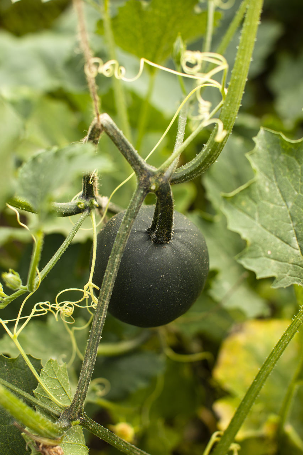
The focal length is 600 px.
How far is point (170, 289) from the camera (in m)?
0.607
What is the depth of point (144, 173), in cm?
57.2
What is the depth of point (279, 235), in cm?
70.1
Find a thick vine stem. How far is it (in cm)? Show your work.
Position in the image: (103, 305)
Endpoints: (67, 425), (145, 177)
Size in pixels = sqrt((145 - 67)**2 + (425 - 177)**2) = 260 px
Physical size ~ 24.3 cm
Distance from the camera = focal length * physical size / size in pixels = 600 * 24.3 / 260 = 56.1 cm
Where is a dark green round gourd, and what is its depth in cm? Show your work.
Position in the image: (153, 270)
Endpoints: (126, 322), (183, 214)
Size in pixels = sqrt((183 - 126)**2 + (322 - 214)**2) = 122 px
Physical size ~ 12.4 cm
Distance from the camera = focal length * physical size / size in pixels = 600 * 12.4 / 122 = 61.0 cm
